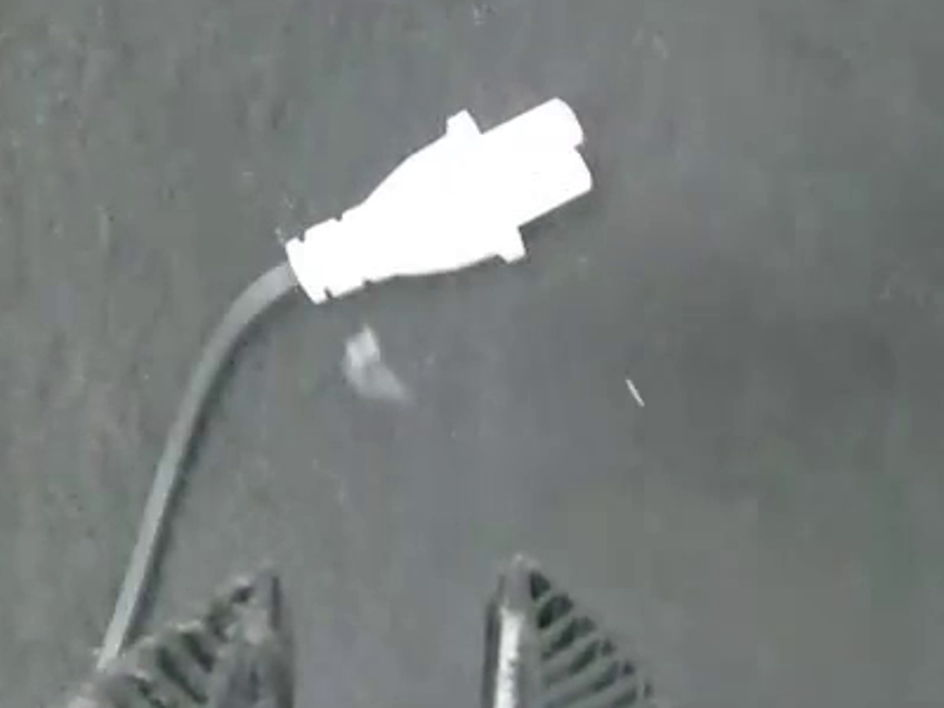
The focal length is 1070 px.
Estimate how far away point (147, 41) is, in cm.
18.5
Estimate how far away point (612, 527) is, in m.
0.202
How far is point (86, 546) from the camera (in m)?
0.197
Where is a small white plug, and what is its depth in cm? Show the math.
Pixel: (456, 204)
Edges: (321, 222), (586, 166)
Apparent size = √((586 − 321)² + (222 − 166)²) = 271 px
Actual size ≈ 4.8 cm
Distance = focal length × actual size / apparent size = 1070 × 4.8 / 271 = 19.0 cm
